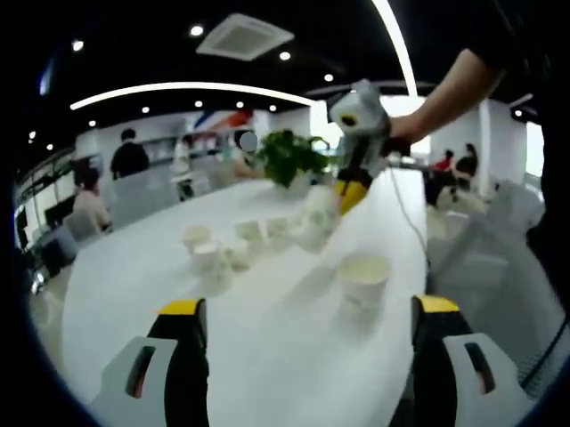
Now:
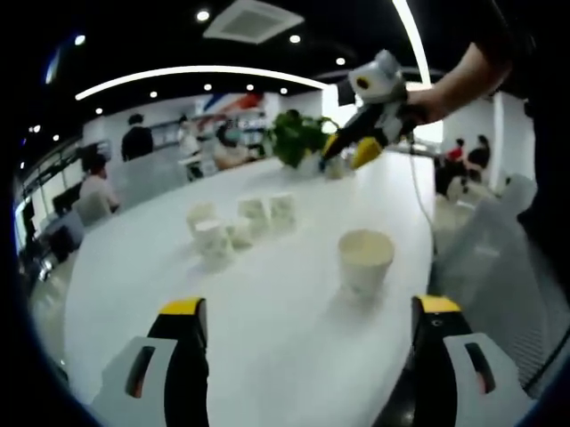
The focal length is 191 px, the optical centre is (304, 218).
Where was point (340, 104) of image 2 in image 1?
[329, 121]
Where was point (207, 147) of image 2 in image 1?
[198, 164]
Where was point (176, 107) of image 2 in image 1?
[168, 123]
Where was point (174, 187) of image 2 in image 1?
[166, 205]
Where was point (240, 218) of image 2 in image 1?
[238, 240]
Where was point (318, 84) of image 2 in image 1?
[307, 101]
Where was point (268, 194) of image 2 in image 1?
[264, 215]
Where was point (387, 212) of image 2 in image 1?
[380, 228]
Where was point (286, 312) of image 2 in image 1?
[289, 331]
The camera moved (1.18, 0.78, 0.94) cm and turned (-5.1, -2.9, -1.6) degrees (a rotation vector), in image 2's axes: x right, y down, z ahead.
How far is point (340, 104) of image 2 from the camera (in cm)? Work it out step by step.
Match in image 1: (329, 121)
Lens distortion: too large to triangulate
Depth by eye ≈ 201.6 cm
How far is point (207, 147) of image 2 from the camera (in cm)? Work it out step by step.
Match in image 1: (198, 164)
Lens distortion: too large to triangulate
Depth by eye ≈ 262.7 cm
